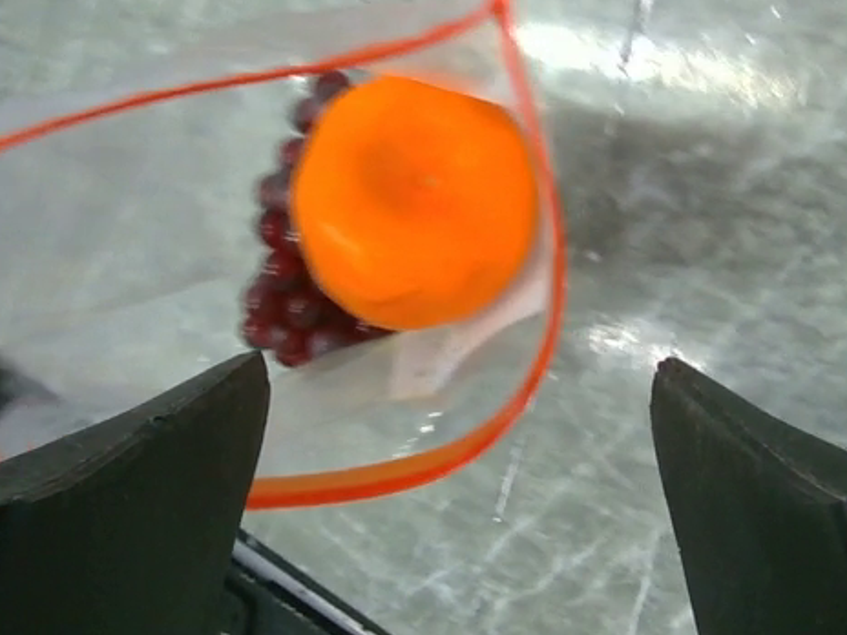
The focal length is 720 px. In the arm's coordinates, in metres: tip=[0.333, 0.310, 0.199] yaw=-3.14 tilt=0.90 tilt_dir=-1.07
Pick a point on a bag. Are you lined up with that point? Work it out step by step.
Bag: at (382, 250)
Spot straight below the gripper: (694, 284)
Error right in the picture ~ -0.054 m
Error up in the picture ~ 0.021 m
Picture right, in the arm's axes = (cos(yaw), sin(yaw)) = (cos(-3.14), sin(-3.14)) = (-1.000, -0.002)
Picture up, in the arm's axes = (-sin(yaw), cos(yaw)) = (0.002, -1.000)
Move = error right * picture right + error up * picture up = -0.054 * (-1.000, -0.002) + 0.021 * (0.002, -1.000) = (0.054, -0.021) m
Goal = tip + move = (0.333, 0.310) + (0.054, -0.021) = (0.387, 0.289) m
Distance to move = sqrt(0.054**2 + (-0.021)**2) = 0.058 m
Lined up (within 0.02 m)? 0.058 >= 0.02, so no
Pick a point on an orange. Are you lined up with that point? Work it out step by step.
Orange: at (415, 192)
Spot straight below the gripper: (694, 284)
Error right in the picture ~ -0.051 m
Error up in the picture ~ 0.038 m
Picture right, in the arm's axes = (cos(yaw), sin(yaw)) = (cos(-3.14), sin(-3.14)) = (-1.000, -0.002)
Picture up, in the arm's axes = (-sin(yaw), cos(yaw)) = (0.002, -1.000)
Move = error right * picture right + error up * picture up = -0.051 * (-1.000, -0.002) + 0.038 * (0.002, -1.000) = (0.051, -0.038) m
Goal = tip + move = (0.333, 0.310) + (0.051, -0.038) = (0.384, 0.272) m
Distance to move = sqrt(0.051**2 + (-0.038)**2) = 0.064 m
Lined up (within 0.02 m)? 0.064 >= 0.02, so no
